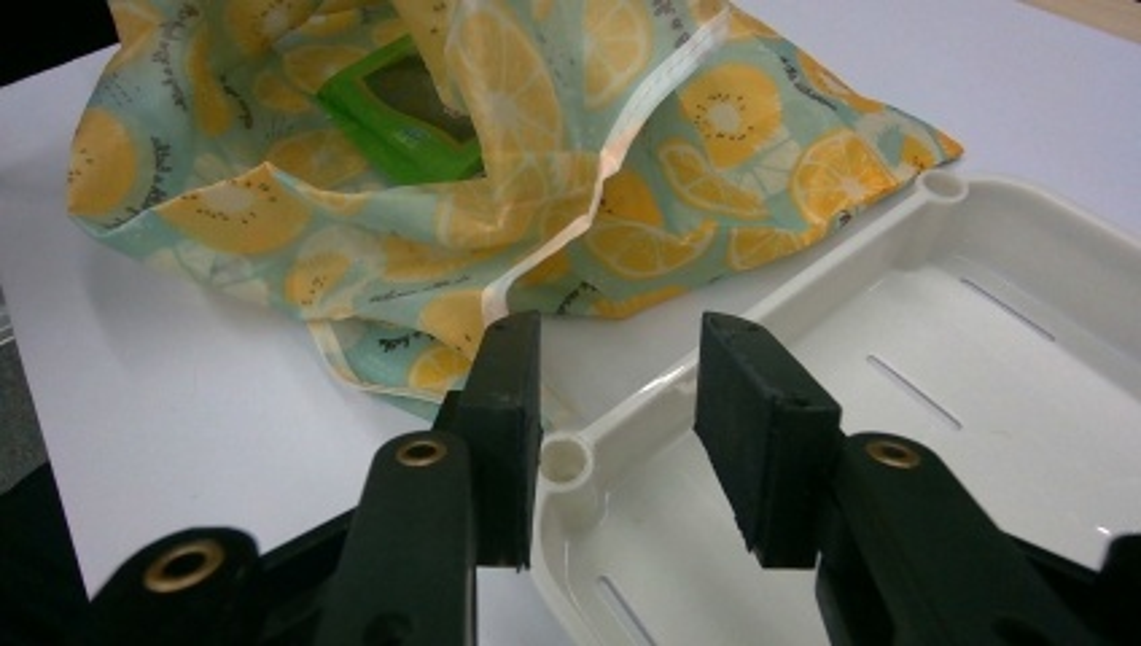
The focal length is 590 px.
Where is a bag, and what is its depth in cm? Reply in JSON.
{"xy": [687, 154], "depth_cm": 22.5}
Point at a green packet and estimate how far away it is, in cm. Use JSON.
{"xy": [413, 138], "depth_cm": 25.7}
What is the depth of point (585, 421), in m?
0.200
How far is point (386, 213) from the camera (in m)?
0.190
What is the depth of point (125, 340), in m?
0.233
